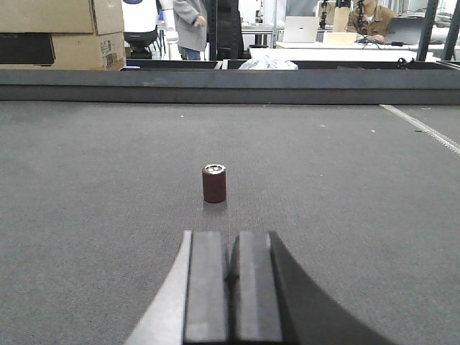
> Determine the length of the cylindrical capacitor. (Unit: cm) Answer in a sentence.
The actual length of the cylindrical capacitor is close to 4.8 centimeters.
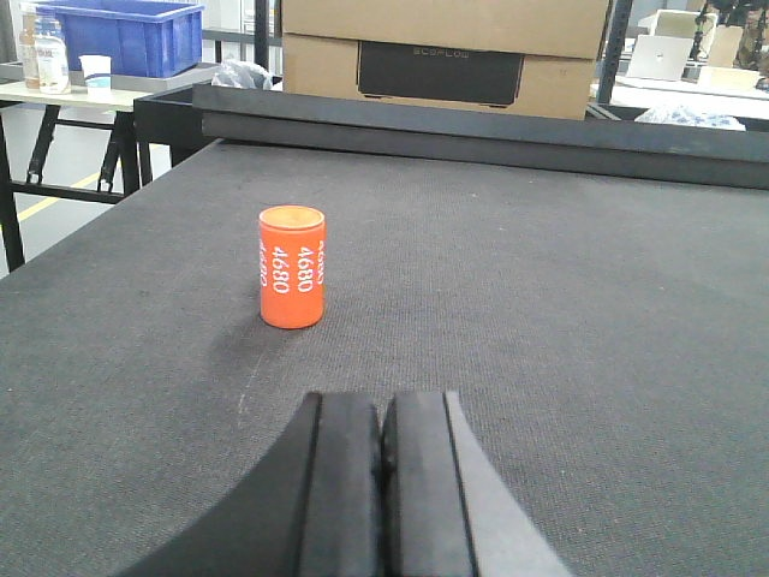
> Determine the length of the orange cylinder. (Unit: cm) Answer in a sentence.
The actual length of the orange cylinder is close to 8.8 centimeters.
